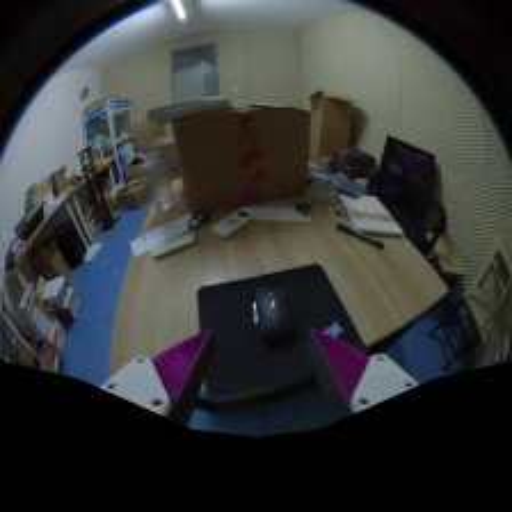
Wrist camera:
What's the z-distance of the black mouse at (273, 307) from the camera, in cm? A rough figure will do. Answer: Looks like 30 centimetres.
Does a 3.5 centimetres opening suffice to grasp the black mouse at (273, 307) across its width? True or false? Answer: false
